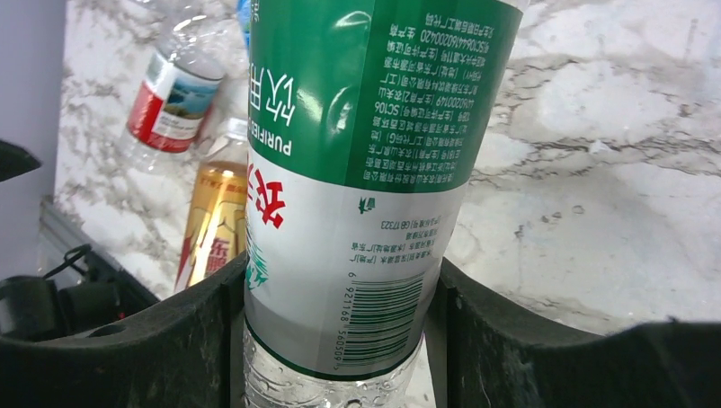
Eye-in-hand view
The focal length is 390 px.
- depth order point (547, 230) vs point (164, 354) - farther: point (547, 230)
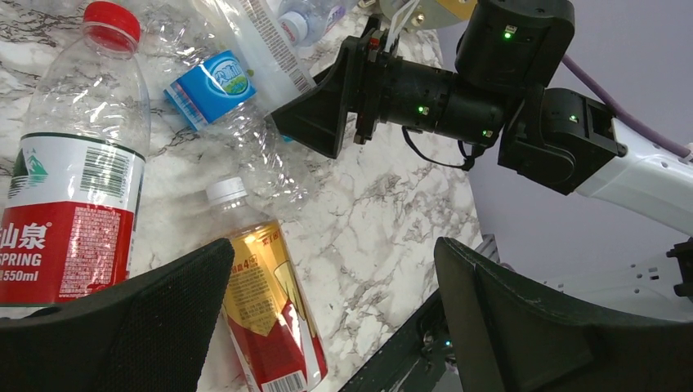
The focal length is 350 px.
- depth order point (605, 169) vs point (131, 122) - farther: point (605, 169)
